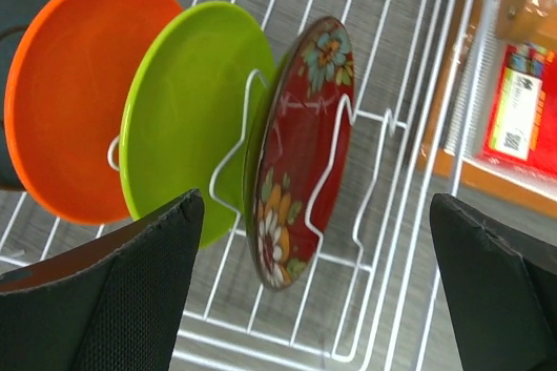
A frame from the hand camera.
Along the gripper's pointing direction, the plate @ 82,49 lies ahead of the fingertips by 95 millimetres.
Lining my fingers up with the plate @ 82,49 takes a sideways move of 124 millimetres left.
